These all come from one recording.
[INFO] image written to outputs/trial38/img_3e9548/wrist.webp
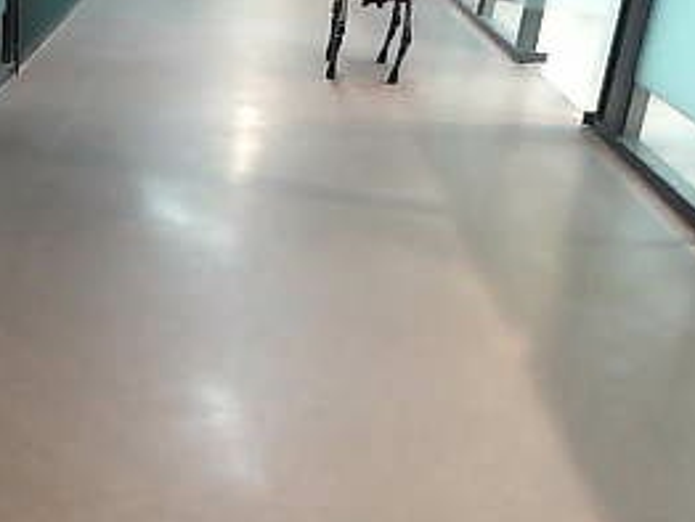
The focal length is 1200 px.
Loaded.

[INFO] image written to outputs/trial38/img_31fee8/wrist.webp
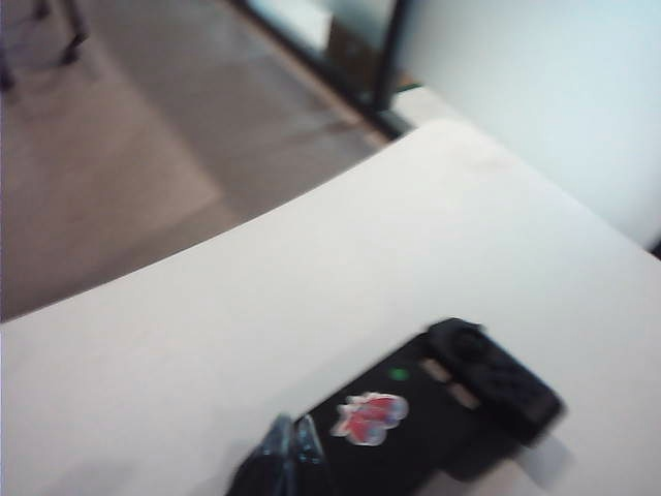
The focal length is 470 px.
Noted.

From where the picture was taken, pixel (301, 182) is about 163 cm away.
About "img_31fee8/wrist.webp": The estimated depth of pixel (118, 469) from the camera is 30 cm.
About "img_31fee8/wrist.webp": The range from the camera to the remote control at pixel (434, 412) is 32 cm.
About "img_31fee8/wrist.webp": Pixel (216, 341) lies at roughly 36 cm from the camera.
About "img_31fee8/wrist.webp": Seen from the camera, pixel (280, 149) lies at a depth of 173 cm.
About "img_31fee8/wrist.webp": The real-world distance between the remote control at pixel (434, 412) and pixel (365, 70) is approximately 174 cm.
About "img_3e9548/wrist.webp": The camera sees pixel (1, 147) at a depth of 374 cm.
